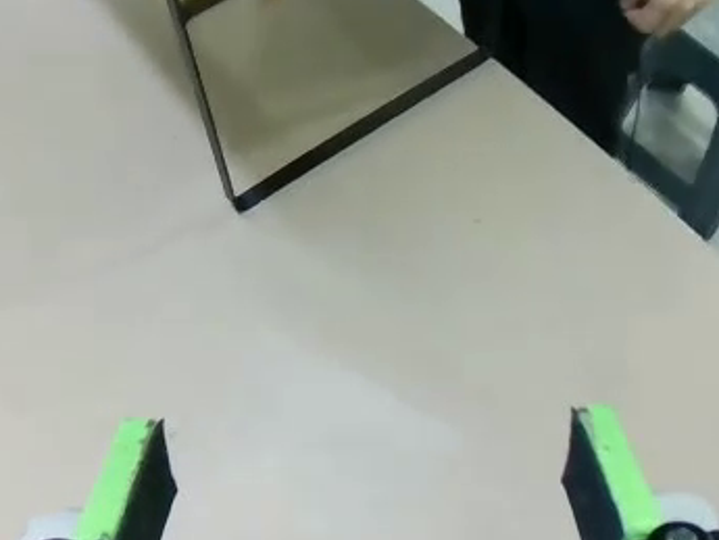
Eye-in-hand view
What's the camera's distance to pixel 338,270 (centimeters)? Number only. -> 42.5
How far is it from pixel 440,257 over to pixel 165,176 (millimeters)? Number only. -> 179
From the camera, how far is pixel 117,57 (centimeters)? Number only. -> 51.4
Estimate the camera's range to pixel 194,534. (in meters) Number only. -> 0.356
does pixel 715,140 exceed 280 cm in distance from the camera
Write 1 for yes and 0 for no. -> 0
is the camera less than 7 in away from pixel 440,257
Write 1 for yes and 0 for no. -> 0
